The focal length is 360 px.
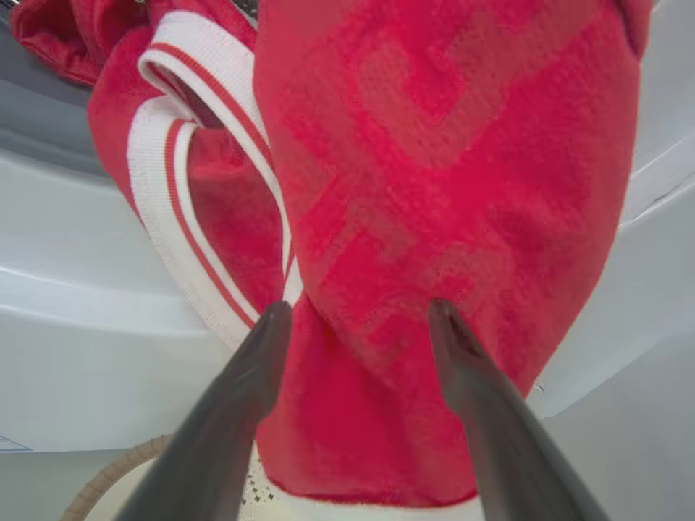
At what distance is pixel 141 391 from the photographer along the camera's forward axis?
0.789 ft

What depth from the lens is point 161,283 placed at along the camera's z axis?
0.614 ft

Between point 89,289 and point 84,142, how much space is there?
0.083 metres

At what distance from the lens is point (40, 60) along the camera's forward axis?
0.508 feet

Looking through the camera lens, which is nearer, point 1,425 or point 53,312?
point 53,312

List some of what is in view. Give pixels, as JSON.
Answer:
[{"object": "hanging red cloth", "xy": [446, 181]}]

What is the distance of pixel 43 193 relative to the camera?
147 millimetres

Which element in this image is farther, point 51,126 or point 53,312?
point 53,312

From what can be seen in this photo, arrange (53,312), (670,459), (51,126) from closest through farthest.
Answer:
(51,126) < (53,312) < (670,459)

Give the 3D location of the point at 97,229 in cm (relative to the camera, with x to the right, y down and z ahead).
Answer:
(-11.4, -1.4, 16.2)

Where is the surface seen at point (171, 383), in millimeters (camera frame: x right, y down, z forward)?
(-119, 84, 237)

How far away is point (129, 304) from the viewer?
0.618 feet

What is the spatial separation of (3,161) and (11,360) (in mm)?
132

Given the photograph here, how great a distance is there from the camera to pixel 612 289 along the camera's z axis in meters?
0.204

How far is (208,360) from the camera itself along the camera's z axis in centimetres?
21.9

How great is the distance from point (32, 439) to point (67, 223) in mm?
269

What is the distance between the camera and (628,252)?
0.179 m

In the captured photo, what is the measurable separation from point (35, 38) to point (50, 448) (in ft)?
1.137
